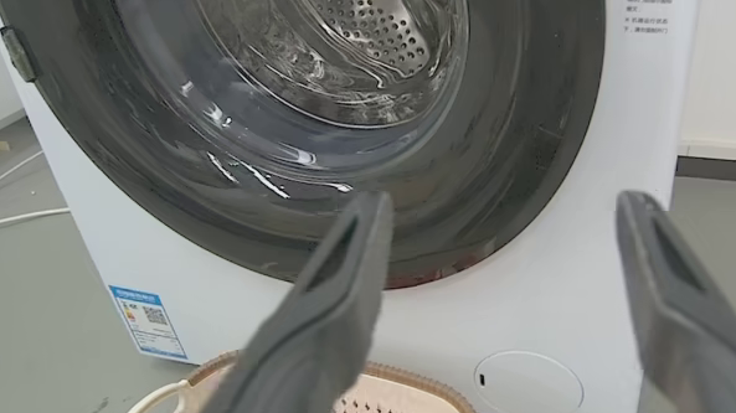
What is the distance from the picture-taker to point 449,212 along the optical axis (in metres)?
0.493

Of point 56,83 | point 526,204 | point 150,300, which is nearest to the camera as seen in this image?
point 526,204

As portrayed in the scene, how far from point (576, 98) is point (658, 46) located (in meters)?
0.070

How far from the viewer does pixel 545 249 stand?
0.518 meters

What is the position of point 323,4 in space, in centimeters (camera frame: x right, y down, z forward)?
(-3.7, -17.0, 52.4)

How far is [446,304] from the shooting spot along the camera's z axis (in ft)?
1.970

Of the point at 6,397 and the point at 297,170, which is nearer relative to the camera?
the point at 297,170

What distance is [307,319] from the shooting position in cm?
8.9

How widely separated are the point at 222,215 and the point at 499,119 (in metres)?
0.286

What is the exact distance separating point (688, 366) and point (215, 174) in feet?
1.805

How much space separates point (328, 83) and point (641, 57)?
282mm

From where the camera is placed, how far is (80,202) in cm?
70.7

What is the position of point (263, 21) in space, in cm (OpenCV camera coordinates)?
(-9.0, -16.3, 56.0)

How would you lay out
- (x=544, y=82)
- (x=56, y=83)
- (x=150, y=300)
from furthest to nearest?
(x=150, y=300), (x=56, y=83), (x=544, y=82)

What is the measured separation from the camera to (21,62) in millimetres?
566

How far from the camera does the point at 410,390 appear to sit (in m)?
0.596

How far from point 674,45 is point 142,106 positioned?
1.473 feet

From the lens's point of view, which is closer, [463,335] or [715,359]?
[715,359]

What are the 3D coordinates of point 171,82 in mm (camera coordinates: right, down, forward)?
(-174, -113, 593)

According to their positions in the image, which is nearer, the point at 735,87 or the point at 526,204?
the point at 526,204

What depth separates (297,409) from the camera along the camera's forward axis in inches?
3.18

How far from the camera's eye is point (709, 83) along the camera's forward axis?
92.3cm

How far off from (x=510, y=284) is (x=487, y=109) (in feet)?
0.618
